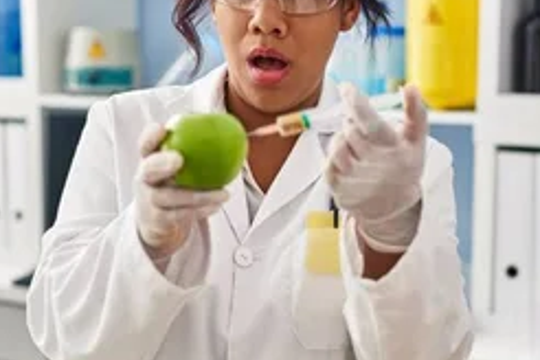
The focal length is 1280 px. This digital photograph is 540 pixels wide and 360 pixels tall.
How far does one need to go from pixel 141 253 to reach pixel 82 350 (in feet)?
0.48

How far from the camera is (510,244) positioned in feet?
7.82

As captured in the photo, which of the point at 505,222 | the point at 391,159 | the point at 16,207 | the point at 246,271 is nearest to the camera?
the point at 391,159

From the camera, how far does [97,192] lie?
142 centimetres

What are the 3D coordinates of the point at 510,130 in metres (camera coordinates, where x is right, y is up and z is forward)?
(0.44, 0.09, 2.37)

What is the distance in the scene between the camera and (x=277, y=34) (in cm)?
133

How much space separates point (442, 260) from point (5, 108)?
203 centimetres

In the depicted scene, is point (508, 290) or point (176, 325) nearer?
point (176, 325)

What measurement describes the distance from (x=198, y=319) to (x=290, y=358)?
11 cm

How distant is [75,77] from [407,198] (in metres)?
1.93

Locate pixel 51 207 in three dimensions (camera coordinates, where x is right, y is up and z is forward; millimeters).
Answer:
(-524, -66, 3076)

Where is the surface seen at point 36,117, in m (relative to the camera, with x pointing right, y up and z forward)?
(-0.56, 0.15, 3.05)

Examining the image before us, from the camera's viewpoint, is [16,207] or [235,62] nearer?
[235,62]

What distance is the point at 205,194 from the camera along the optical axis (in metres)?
1.18

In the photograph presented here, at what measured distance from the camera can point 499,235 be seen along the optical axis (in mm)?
2398

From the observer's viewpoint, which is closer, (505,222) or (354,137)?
(354,137)

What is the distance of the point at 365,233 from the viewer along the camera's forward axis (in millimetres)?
1232

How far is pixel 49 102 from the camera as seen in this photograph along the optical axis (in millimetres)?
3024

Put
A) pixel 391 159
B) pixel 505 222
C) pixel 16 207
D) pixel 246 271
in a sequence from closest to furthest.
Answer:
1. pixel 391 159
2. pixel 246 271
3. pixel 505 222
4. pixel 16 207

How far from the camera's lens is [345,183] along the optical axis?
1.17m

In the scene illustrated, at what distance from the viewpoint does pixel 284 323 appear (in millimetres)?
1366

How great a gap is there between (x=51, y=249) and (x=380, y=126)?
1.38 ft

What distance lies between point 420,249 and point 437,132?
169 cm
